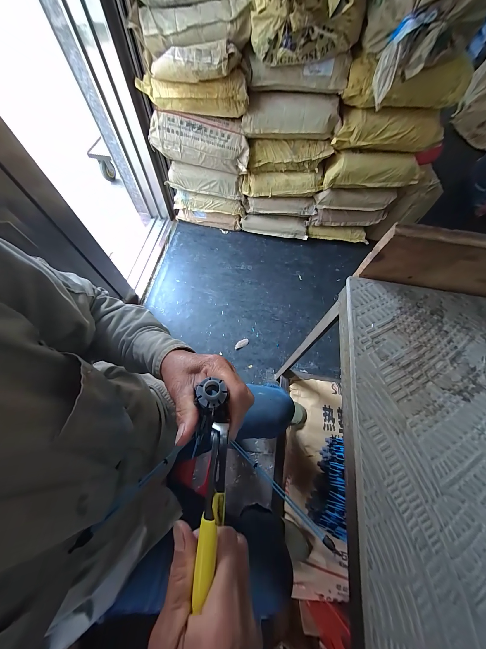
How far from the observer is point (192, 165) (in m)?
1.092

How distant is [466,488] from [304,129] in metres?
1.193

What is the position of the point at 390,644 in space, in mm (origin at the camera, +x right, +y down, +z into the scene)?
(134, 290, 194)

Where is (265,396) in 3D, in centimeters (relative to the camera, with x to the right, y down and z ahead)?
(4.9, 16.1, 47.5)

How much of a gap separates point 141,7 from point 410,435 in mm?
1351

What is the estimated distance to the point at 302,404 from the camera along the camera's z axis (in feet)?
2.728

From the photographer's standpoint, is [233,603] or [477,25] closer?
[233,603]

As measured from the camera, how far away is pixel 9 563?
12.3 centimetres

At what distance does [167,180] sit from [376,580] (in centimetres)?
149.2

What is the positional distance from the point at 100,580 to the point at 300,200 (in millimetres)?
1421

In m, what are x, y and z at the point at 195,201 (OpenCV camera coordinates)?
(-0.274, -0.703, 1.222)

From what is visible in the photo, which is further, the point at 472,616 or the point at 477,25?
the point at 477,25

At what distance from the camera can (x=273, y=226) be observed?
129.3 cm

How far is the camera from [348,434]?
0.991 ft

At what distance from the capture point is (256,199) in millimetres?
1181

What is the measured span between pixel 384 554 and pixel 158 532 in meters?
0.323

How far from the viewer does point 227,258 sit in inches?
51.33

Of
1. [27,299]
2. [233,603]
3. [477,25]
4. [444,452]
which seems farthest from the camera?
[477,25]

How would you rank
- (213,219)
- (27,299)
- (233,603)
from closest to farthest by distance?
(233,603)
(27,299)
(213,219)

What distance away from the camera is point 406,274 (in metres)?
0.349

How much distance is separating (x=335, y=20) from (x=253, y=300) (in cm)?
98.8

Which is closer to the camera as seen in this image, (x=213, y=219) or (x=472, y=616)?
(x=472, y=616)

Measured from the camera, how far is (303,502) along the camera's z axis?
695 mm
